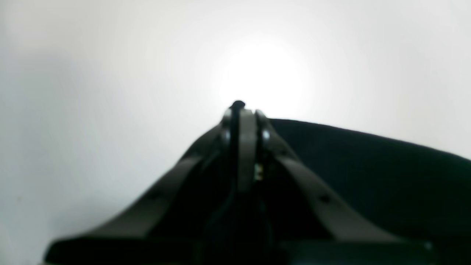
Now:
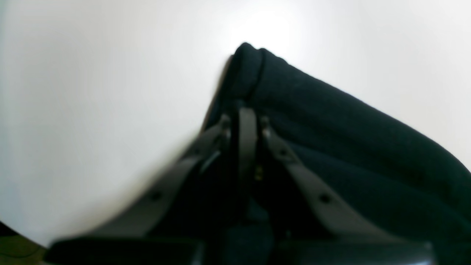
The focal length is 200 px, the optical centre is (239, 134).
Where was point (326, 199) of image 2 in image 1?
on the gripper
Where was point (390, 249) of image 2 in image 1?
on the gripper
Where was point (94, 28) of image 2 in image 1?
out of view
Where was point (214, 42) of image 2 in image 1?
out of view
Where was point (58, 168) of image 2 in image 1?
out of view
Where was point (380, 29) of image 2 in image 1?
out of view
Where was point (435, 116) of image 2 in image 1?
out of view
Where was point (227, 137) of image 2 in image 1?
on the gripper
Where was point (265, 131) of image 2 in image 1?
on the gripper
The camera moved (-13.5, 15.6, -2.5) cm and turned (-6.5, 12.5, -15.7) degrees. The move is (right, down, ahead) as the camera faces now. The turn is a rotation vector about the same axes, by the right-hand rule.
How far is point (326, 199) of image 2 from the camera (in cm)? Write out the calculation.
In image 1: it moves with the camera, so can't triangulate
Depth by eye ≈ 6.5 cm
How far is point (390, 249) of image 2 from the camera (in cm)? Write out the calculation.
In image 1: it moves with the camera, so can't triangulate
Depth by eye ≈ 4.1 cm
